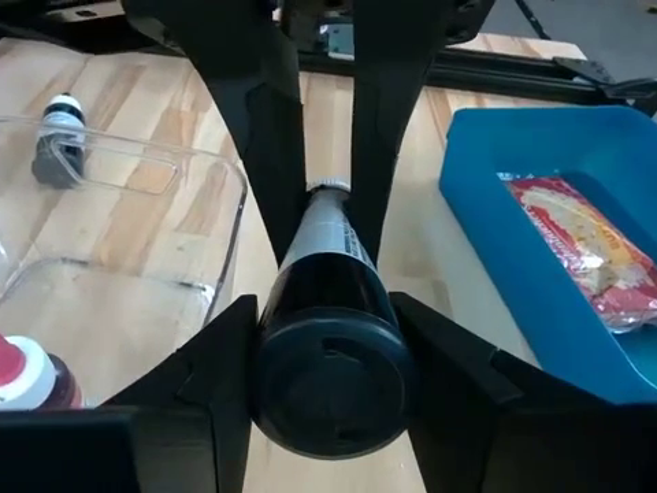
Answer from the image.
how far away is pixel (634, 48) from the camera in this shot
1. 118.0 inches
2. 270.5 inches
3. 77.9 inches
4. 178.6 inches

1.

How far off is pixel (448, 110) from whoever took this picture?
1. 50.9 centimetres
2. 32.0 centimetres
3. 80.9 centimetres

1.

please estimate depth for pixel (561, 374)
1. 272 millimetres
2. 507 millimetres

1.

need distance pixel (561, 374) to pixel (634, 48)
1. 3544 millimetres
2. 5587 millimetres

1.

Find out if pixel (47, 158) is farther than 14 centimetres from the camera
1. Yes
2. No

1.

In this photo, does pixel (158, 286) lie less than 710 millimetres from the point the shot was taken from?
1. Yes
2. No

1.

